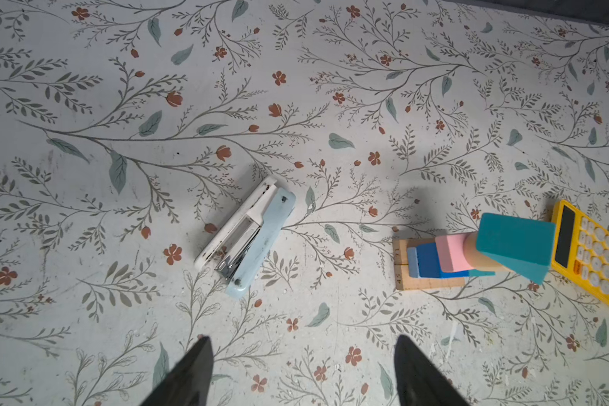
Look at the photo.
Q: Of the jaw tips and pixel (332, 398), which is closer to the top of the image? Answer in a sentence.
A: The jaw tips are nearer the top of the image than pixel (332, 398).
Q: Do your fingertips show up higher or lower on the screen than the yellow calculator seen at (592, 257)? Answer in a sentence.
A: In the frame, the fingertips appear lower than the yellow calculator seen at (592, 257).
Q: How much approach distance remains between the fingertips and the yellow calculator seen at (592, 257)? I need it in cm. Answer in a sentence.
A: The fingertips would come level with the yellow calculator seen at (592, 257) after a forward move of 19.6 cm.
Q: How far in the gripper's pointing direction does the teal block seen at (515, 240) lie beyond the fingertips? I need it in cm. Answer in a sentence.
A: The approach depth from the fingertips to the teal block seen at (515, 240) is about 8.8 cm.
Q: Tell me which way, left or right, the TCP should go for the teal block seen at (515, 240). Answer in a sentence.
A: Relative to the gripper, the teal block seen at (515, 240) is on the right.
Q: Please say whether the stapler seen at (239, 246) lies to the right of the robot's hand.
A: No
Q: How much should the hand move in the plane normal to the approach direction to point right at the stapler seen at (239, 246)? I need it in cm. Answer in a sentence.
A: To center the stapler seen at (239, 246) on the tool axis, the gripper moves 5.4 cm left and 4.8 cm down.
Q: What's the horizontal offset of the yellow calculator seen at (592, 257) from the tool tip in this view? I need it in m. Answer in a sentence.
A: To line the gripper up with the yellow calculator seen at (592, 257), it needs to move 0.366 m right.
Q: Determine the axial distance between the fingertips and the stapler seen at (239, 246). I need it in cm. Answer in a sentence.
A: The forward offset of the stapler seen at (239, 246) from the gripper's fingertips along the gripper's axis is 13.0 cm.
